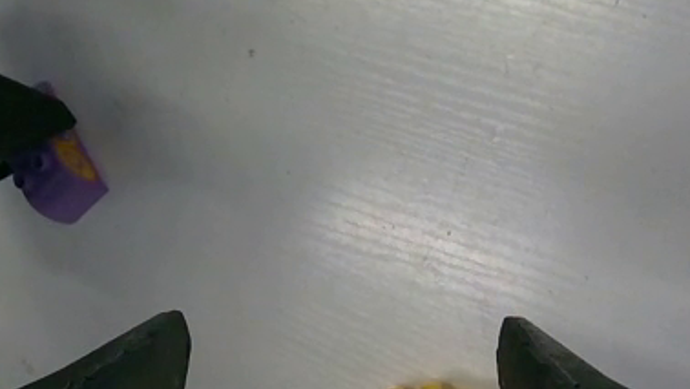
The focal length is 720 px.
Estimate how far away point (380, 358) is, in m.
0.284
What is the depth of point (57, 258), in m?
0.362
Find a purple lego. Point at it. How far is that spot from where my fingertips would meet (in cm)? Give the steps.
Where the fingertips would meet: at (339, 332), depth: about 14.9 cm
Purple lego: at (55, 174), depth: about 32.5 cm
Ahead = object depth - fingertip depth = 32.5 - 14.9 = 17.6 cm
Right of the fingertips: about -13.6 cm
Down from the fingertips: about -5.0 cm
Distance = sqrt(ahead^2 + right^2 + down^2) = sqrt(17.6^2 + (-13.6)^2 + (-5.0)^2) = 22.8 cm
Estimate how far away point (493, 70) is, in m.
0.245
